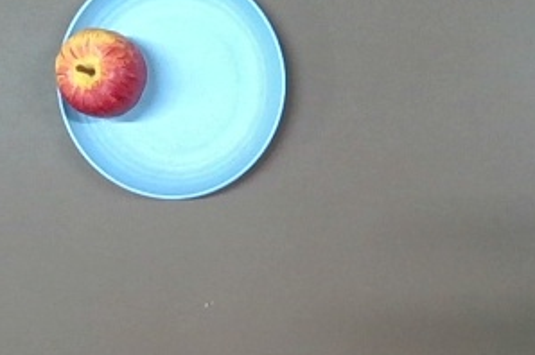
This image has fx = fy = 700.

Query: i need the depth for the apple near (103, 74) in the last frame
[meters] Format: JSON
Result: {"result_m": 0.567}
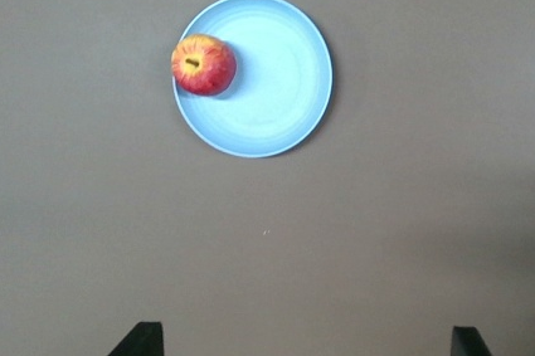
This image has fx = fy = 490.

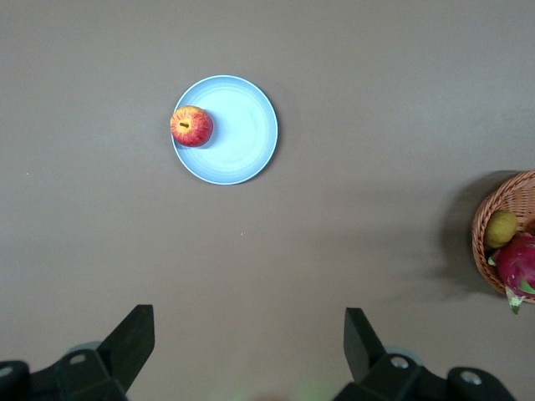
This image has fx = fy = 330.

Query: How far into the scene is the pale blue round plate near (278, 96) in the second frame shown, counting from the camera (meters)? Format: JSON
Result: {"result_m": 0.622}
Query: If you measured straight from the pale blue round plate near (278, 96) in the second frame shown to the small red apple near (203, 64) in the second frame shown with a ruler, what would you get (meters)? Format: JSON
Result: {"result_m": 0.102}
